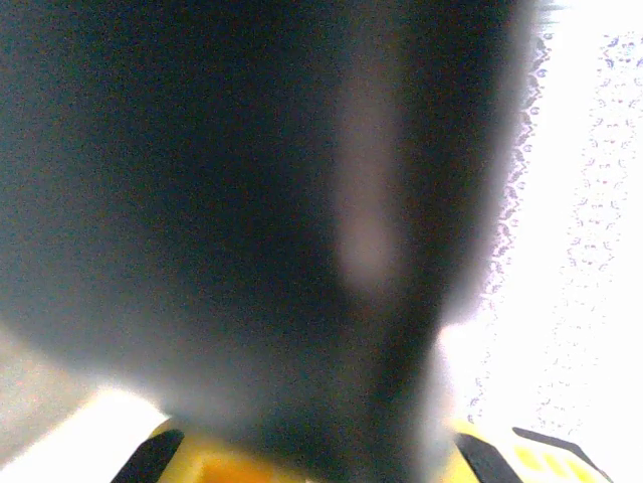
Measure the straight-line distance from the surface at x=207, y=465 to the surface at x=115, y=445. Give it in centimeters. About 5.2 centimeters
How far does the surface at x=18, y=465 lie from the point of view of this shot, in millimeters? About 75 millimeters
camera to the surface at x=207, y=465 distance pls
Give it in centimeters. About 5.8 centimeters
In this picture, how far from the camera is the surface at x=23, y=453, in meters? About 0.075 meters
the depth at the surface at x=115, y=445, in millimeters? About 96 millimeters
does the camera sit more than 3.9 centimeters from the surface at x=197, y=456 Yes
